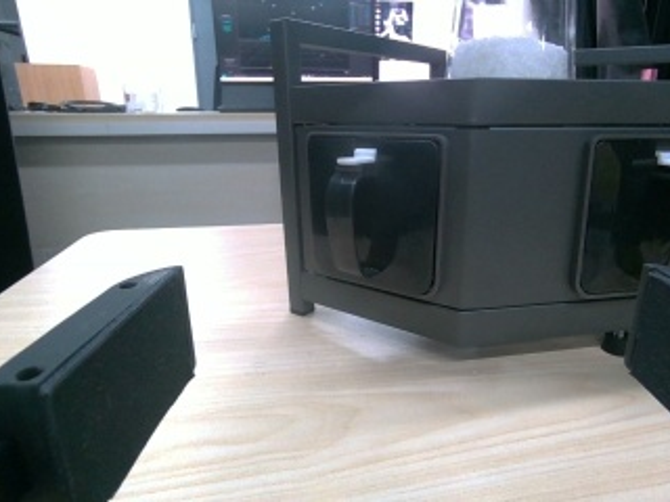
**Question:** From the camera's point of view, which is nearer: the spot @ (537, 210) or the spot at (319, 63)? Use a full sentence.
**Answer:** Looking at the spot @ (537, 210) and the spot at (319, 63), what sits nearer the lens is the spot @ (537, 210).

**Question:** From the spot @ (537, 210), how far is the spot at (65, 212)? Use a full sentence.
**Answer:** The spot at (65, 212) lies at a distance from the spot @ (537, 210) of about 168.9 cm.

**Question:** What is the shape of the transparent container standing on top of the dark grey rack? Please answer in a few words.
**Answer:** Cylindrical, with upright sides

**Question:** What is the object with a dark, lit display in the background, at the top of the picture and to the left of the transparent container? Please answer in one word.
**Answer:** Monitor

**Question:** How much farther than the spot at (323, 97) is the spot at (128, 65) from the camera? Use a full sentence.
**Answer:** The depth of the spot at (128, 65) exceeds that of the spot at (323, 97) by 329.2 cm.

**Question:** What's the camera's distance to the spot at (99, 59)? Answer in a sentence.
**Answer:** The distance from the camera to the spot at (99, 59) comes out to 349.7 cm.

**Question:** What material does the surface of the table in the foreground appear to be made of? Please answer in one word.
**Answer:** Wood

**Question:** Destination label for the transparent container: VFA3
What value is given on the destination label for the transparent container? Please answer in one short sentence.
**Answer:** The destination label gives the value VFA3.

